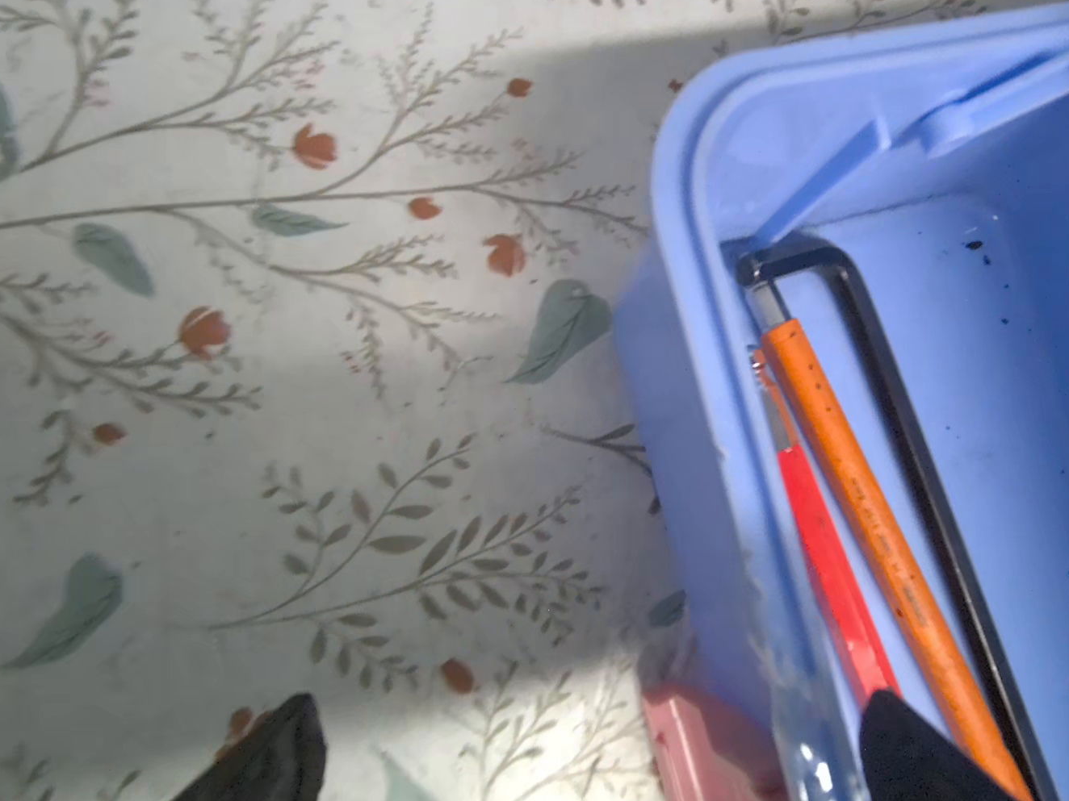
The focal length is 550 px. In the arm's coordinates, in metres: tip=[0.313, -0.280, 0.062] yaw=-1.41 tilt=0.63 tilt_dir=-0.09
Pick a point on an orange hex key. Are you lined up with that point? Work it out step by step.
Orange hex key: pixel (789, 352)
Where the gripper would land if lowered straight down: (548, 650)
Gap right in the image ≈ 0.066 m
Gap up in the image ≈ 0.075 m
Image right, in the arm's axes = (cos(yaw), sin(yaw)) = (cos(-1.41), sin(-1.41)) = (0.160, -0.987)
Image up, in the arm's axes = (-sin(yaw), cos(yaw)) = (0.987, 0.160)
Move = gap right × image right + gap up × image up = 0.066 × (0.160, -0.987) + 0.075 × (0.987, 0.160) = (0.085, -0.053) m
Goal = tip + move = (0.313, -0.280) + (0.085, -0.053) = (0.398, -0.333) m
Distance to move = √(0.085² + (-0.053)²) = 0.100 m
Lined up (within 0.02 m)? 0.100 ≥ 0.02, so no
